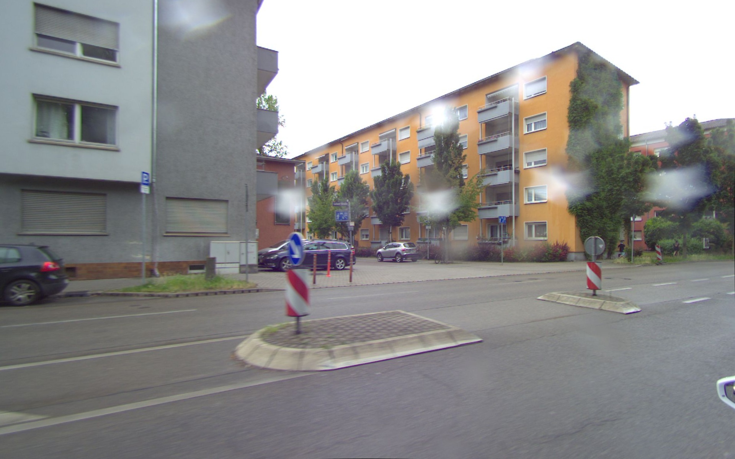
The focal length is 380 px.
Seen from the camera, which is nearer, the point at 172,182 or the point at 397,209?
the point at 172,182

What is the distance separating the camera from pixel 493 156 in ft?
113

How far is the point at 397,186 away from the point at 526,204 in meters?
13.1

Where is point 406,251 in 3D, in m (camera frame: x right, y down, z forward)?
(2.91, 1.44, 30.12)

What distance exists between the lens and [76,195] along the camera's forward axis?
528 inches

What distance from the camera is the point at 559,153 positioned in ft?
93.7

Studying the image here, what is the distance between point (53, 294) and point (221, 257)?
5.96 metres

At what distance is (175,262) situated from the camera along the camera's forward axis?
14.9m

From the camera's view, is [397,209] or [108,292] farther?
[397,209]

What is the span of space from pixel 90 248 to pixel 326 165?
4440 cm

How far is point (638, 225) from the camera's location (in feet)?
145

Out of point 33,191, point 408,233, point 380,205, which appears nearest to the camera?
point 33,191

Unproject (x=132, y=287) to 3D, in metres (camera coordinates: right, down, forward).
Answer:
(-6.79, 1.52, 10.74)

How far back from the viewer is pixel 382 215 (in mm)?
39483

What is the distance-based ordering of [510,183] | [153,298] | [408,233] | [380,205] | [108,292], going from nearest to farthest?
[153,298], [108,292], [510,183], [380,205], [408,233]

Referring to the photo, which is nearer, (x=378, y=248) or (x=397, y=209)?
(x=378, y=248)

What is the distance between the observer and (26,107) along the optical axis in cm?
1229

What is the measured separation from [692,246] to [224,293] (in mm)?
44640

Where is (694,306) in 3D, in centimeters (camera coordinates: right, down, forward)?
(675, 148, 784)

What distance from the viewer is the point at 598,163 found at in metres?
29.5

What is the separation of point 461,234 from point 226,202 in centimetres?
2535

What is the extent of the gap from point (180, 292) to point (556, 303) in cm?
955

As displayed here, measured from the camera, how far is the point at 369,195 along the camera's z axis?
41.2 m
